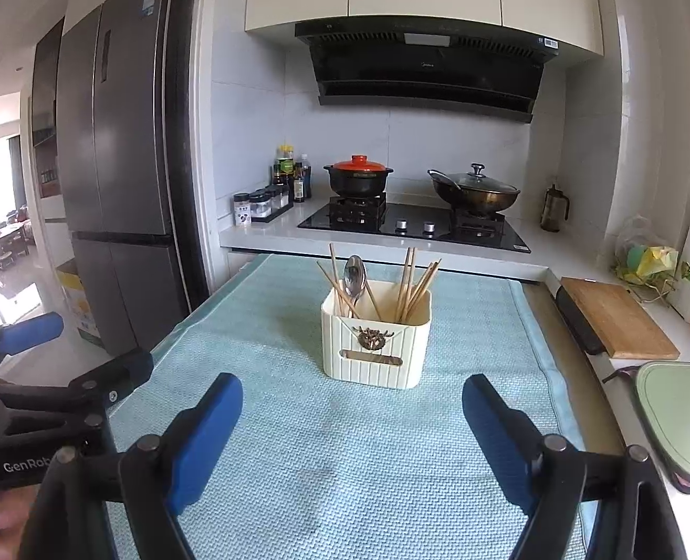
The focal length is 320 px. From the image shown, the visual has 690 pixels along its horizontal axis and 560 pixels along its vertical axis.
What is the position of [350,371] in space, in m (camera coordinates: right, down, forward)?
(0.008, 0.146, 0.501)

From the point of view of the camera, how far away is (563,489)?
5.5 centimetres

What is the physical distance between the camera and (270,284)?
2.661 ft

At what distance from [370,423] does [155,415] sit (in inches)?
13.26

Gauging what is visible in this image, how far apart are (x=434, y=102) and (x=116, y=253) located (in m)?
1.448

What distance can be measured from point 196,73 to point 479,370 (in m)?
1.041

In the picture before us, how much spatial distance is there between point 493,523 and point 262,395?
383 mm

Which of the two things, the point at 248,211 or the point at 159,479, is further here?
the point at 248,211

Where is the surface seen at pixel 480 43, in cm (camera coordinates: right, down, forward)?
(45.3, -80.4, 80.6)

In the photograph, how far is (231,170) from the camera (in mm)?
1031

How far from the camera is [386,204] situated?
1.343 m

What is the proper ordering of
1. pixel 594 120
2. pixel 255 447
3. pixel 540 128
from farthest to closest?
pixel 540 128
pixel 594 120
pixel 255 447

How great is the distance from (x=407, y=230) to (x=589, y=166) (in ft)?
2.422

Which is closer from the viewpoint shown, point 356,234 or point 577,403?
point 577,403

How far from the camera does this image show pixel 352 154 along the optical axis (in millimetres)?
1367

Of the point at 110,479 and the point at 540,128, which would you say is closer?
the point at 110,479

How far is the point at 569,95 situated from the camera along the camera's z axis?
37.31 inches

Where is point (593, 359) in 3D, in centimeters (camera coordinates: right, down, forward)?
(48.1, 15.3, 47.7)

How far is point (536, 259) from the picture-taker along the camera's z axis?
2.779 ft

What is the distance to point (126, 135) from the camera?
88.3 centimetres

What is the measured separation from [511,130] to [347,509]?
4.653ft

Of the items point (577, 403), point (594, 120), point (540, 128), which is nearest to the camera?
point (577, 403)

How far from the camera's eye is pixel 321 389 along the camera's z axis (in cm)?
49.9
